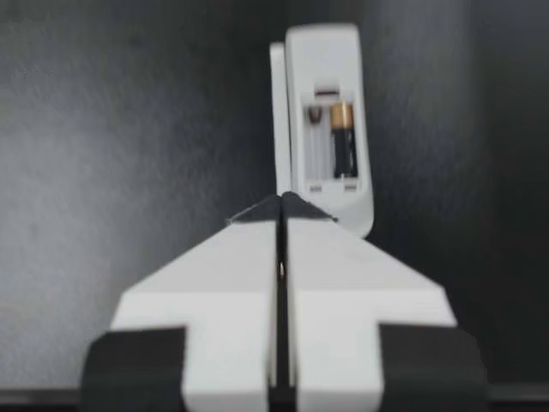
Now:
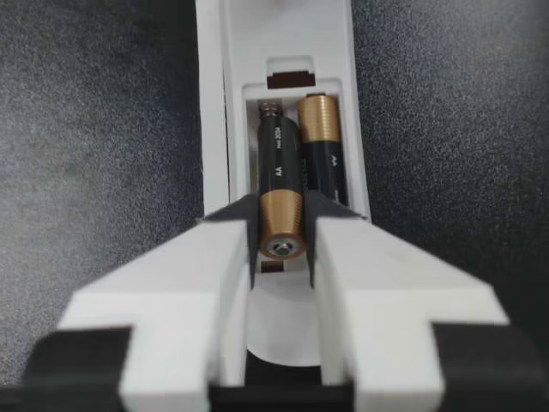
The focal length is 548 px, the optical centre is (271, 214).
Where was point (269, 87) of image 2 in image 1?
[314, 94]
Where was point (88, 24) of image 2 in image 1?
[208, 59]
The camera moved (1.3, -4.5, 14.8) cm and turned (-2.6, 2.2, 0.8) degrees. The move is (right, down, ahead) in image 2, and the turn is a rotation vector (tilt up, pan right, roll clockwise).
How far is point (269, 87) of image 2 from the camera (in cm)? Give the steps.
Same point in image 1: (314, 94)
Lens distortion: small
With the camera's turn undone = (314, 94) rotated by (2.6, -2.2, -0.8) degrees = (291, 68)
Parallax in x = 291 - 269 = 22 px
Pixels from centre = 291 - 271 = 20 px
Depth = (focal length * move right - pixels from centre * move ahead) / parallax = (548 * 1.3 - 20 * 14.8) / 22 = (712.4 - 296) / 22 = 416.4 / 22 = 18.9 cm
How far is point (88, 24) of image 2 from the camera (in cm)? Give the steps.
Same point in image 1: (208, 59)
Lens distortion: small
With the camera's turn undone = (208, 59) rotated by (2.6, -2.2, -0.8) degrees = (183, 32)
Parallax in x = 183 - 88 = 95 px
Pixels from centre = 183 - 271 = -88 px
Depth = (focal length * move right - pixels from centre * move ahead) / parallax = (548 * 1.3 - (-88) * 14.8) / 95 = (712.4 - (-1302.4)) / 95 = 2014.8 / 95 = 21.2 cm
